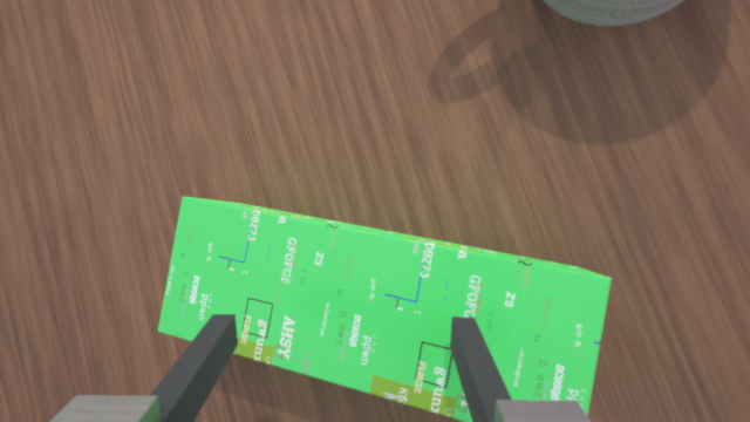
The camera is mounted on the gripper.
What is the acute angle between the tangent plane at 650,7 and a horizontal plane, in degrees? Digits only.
86

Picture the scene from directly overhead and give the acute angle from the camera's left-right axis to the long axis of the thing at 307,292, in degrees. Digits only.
10

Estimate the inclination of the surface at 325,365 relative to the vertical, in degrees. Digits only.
90

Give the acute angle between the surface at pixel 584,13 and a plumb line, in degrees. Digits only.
4

